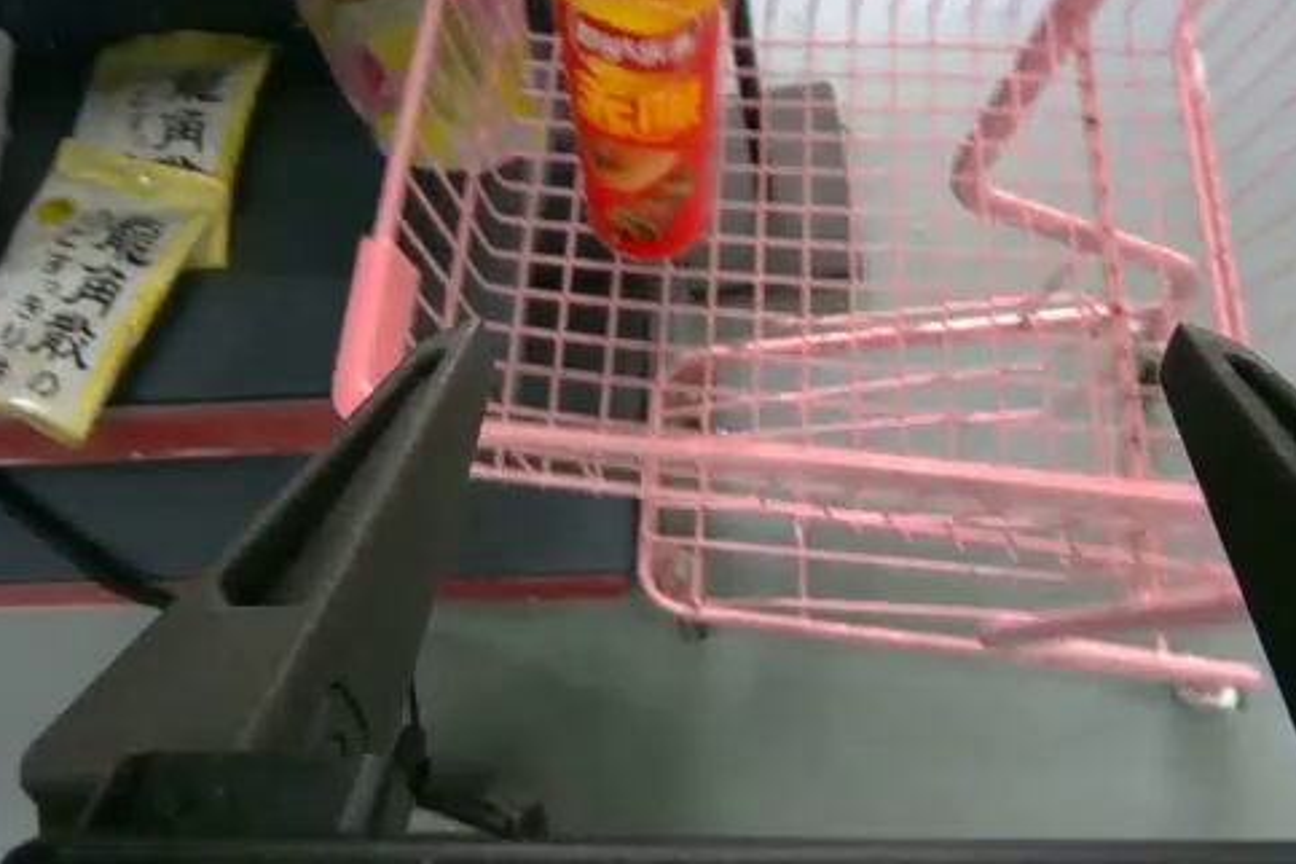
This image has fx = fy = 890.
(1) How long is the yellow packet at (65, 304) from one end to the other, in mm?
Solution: 188 mm
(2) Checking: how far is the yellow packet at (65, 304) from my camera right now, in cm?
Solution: 57.3 cm
